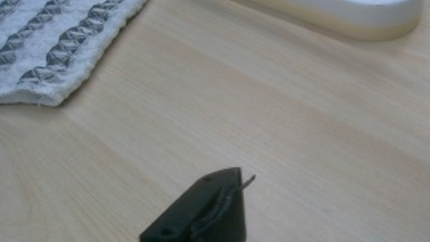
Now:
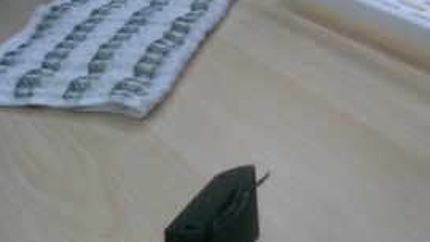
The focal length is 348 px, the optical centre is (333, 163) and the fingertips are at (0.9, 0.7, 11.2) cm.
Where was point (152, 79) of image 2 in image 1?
[68, 67]
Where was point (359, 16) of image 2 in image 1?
out of view
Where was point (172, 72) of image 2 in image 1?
[90, 59]
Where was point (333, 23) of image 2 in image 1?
[259, 3]
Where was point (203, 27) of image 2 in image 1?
[123, 13]
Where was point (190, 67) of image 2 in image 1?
[110, 53]
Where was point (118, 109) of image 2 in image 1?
[30, 98]
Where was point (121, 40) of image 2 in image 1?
[33, 30]
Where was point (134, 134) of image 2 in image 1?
[50, 123]
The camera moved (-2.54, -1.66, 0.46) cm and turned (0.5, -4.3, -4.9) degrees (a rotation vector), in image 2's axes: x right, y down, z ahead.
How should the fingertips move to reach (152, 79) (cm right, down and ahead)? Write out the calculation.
In image 1: (68, 67)
Lens distortion: small
With the camera's turn undone = (68, 67) rotated by (-0.5, 4.3, 4.9) degrees = (116, 55)
Shift in x = 116 - 152 = -36 px
Pixels from centre = 116 - 333 = -217 px
Depth = (focal length · move right - pixels from centre · move ahead) / shift = (348 · (-2.54) - (-217) · 0.46) / (-36) = (-883.92 - (-99.82)) / (-36) = -784.1 / (-36) = 21.8 cm
Right of the camera = (x - centre x) · depth / focal length = (152 - 333) · 21.8 / 348 = -11.3 cm
Down from the camera = (y - centre y) · depth / focal length = (79 - 163) · 21.8 / 348 = -5.3 cm
Offset = (right, down, depth) - fingertips = (-11.3, -5.3, 21.8) - (0.9, 0.7, 11.2) = (-12.2, -6.0, 10.6) cm
Would closing now pinch that exact spot? no
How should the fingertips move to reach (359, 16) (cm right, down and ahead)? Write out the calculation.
In image 1: out of view, so can't triangulate
Depth by eye ≈ 22.9 cm
Right of the camera = (x - centre x) · depth / focal length = (359 - 333) · 22.9 / 348 = 1.7 cm
Down from the camera = (y - centre y) · depth / focal length = (16 - 163) · 22.9 / 348 = -9.7 cm
Offset = (right, down, depth) - fingertips = (1.7, -9.7, 22.9) - (0.9, 0.7, 11.2) = (0.8, -10.4, 11.7) cm
Would closing now pinch that exact spot? no
